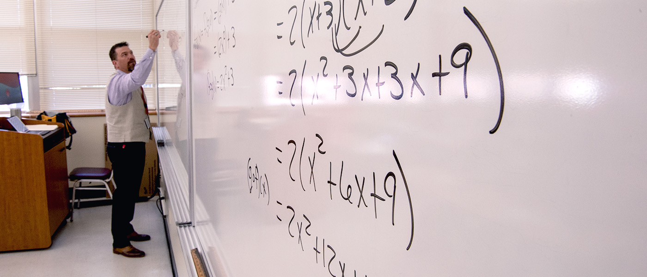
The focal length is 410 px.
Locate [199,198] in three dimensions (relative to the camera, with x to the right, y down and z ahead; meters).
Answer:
(-0.38, 0.18, 1.26)

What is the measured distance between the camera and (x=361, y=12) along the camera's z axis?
334 millimetres

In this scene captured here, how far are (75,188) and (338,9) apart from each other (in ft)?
12.8

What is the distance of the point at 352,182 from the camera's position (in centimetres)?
36

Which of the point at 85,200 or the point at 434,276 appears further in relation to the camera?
the point at 85,200

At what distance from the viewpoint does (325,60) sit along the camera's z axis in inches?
15.8

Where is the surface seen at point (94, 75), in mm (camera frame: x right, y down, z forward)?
(-2328, -637, 4195)

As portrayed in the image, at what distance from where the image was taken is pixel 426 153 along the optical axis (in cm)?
26

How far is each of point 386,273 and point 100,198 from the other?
4287 mm

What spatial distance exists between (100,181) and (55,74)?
1221 mm

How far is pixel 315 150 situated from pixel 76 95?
4525 mm

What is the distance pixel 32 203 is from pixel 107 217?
0.85 metres

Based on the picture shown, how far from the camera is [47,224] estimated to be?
2.88 meters

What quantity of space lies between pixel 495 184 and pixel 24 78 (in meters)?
4.91

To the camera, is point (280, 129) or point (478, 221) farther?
point (280, 129)

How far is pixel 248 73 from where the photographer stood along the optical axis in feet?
2.22

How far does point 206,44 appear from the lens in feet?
3.54

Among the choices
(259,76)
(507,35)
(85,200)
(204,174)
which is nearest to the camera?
(507,35)

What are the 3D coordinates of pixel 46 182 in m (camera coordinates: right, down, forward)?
(-1.92, 0.31, 2.87)

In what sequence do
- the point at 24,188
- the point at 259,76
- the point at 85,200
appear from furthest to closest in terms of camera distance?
the point at 85,200
the point at 24,188
the point at 259,76

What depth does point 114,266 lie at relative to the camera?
2.68m

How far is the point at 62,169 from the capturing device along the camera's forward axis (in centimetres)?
324
